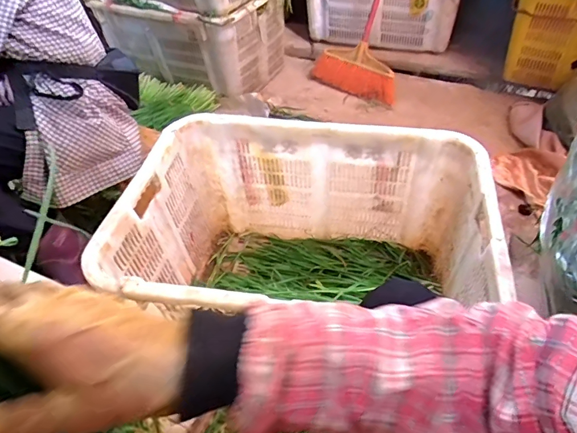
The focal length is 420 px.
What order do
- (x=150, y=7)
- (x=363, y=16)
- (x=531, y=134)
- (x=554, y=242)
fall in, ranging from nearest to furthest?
(x=554, y=242), (x=531, y=134), (x=150, y=7), (x=363, y=16)

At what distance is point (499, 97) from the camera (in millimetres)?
1437

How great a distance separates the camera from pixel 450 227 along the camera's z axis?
97.3 cm

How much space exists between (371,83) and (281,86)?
337 mm

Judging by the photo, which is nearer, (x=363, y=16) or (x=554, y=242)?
(x=554, y=242)

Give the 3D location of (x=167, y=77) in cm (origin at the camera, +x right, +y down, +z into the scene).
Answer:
(-45.2, -52.1, 159.2)

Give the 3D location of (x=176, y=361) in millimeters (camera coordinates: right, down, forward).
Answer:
(-63, 82, 238)

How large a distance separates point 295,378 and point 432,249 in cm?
86.2

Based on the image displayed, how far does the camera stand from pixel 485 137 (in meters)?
1.365

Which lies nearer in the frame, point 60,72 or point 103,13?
point 60,72

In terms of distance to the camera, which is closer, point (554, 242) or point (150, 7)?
point (554, 242)

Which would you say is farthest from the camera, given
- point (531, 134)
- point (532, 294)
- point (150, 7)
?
point (150, 7)

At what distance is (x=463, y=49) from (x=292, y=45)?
682 millimetres

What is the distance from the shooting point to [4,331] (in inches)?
8.94

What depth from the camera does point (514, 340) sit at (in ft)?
0.852

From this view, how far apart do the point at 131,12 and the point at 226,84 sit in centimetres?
39.3

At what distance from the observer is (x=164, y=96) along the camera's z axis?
1.535 m

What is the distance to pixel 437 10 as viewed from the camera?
1.509m

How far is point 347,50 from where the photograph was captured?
1.630m

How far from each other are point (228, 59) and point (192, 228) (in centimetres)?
69.7

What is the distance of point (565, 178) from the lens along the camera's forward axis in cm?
68.3

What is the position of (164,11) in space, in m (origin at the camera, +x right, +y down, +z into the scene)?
(-0.405, -0.673, 1.394)

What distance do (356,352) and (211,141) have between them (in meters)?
0.790
